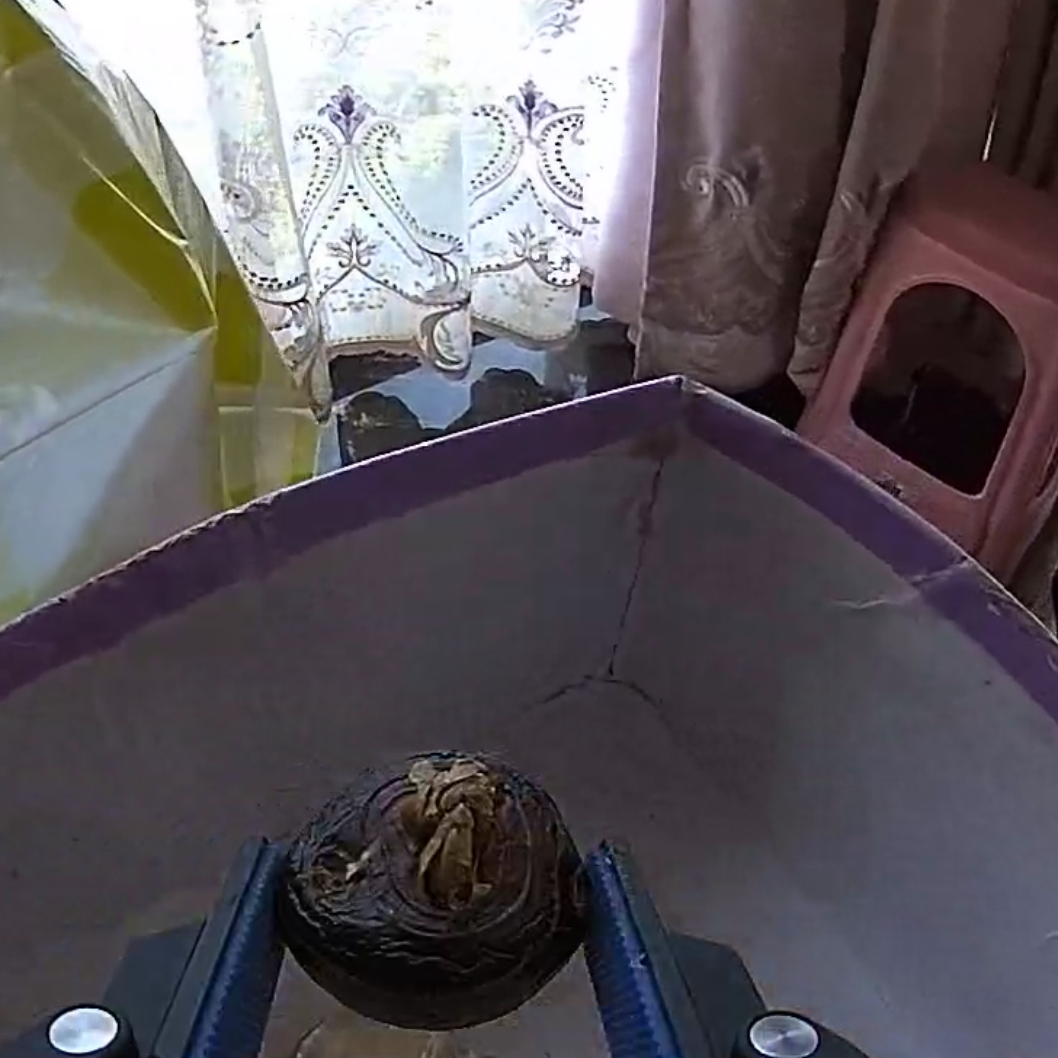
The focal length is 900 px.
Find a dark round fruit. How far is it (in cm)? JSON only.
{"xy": [429, 903], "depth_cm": 10.7}
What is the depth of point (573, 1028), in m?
0.217
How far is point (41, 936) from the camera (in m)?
0.227
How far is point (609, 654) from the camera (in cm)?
27.4
